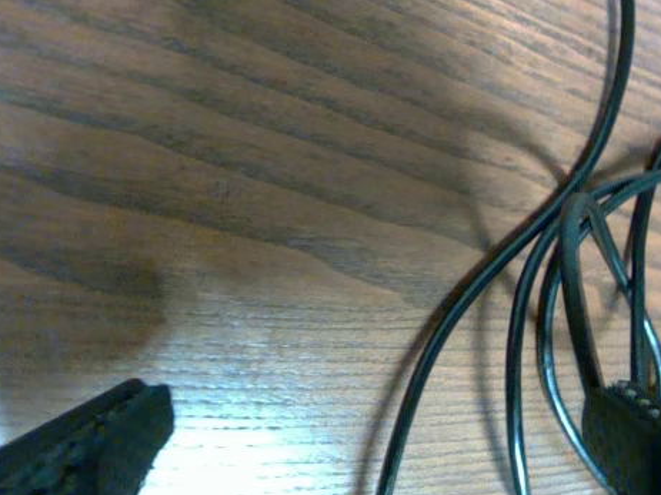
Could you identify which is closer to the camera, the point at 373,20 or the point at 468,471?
the point at 373,20

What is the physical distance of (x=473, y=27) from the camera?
0.137m

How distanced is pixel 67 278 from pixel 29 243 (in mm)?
11

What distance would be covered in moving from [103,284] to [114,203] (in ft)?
0.063

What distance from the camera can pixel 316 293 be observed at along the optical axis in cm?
12.9

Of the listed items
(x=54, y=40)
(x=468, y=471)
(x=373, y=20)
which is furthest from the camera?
(x=468, y=471)

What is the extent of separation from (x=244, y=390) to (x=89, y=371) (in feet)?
0.119

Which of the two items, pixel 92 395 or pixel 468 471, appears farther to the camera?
pixel 468 471

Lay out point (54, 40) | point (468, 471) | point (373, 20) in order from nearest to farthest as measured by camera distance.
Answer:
point (54, 40) < point (373, 20) < point (468, 471)

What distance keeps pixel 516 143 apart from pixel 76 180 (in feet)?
0.404

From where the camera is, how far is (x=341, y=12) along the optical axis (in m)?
0.125

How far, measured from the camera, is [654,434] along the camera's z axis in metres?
0.067

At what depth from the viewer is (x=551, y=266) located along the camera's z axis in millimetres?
149

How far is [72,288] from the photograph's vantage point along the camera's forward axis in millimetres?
112

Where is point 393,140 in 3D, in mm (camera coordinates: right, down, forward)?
(18, -31, 132)

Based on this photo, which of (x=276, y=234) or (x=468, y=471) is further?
(x=468, y=471)

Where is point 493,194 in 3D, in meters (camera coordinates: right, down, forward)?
(0.052, -0.017, 0.143)

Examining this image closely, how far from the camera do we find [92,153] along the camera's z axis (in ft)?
0.363

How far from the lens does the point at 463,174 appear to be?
5.49 inches

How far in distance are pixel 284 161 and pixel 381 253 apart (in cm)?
3.7

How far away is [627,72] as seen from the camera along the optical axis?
153 mm

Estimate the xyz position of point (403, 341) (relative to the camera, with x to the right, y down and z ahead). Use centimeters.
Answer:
(2.2, 2.8, 13.8)

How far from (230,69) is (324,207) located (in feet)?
0.137
